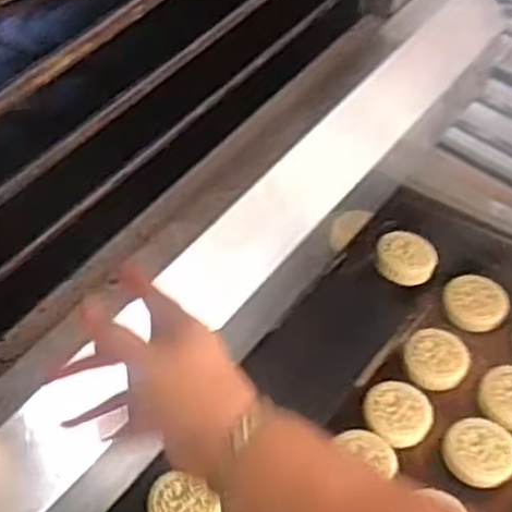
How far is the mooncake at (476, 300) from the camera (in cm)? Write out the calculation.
Edge pixels: (442, 302), (510, 303)
Physical size ≈ 8.4 cm
Size in pixels = √((510 − 442)² + (303 − 302)²) = 68 px
Focal length ≈ 770 px
Distance = focal length × physical size ÷ size in pixels = 770 × 8.4 ÷ 68 = 95.1 cm
